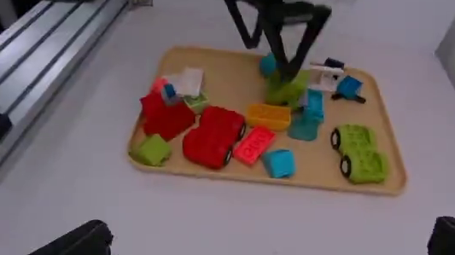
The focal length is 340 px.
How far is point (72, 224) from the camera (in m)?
0.357
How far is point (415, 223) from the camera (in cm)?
42.4
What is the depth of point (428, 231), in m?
0.419
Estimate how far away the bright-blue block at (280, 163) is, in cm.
44.2
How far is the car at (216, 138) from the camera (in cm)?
46.4
